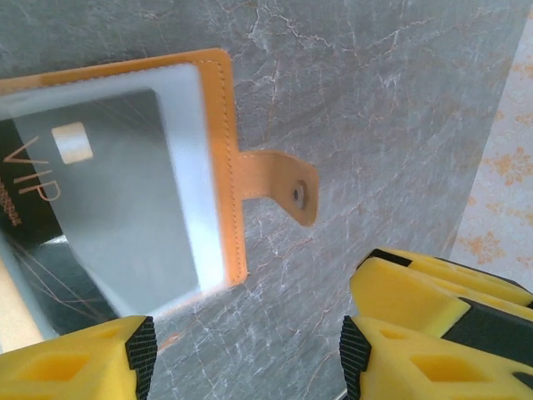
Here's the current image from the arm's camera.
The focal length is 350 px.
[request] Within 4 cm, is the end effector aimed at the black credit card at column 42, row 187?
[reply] no
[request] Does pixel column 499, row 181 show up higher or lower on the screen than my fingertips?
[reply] higher
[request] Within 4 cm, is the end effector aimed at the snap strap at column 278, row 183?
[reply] yes
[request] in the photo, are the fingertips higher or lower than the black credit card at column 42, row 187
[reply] lower
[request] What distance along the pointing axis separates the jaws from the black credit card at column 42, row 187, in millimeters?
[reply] approx. 25 mm
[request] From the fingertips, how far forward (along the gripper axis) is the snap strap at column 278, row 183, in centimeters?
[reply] approx. 9 cm
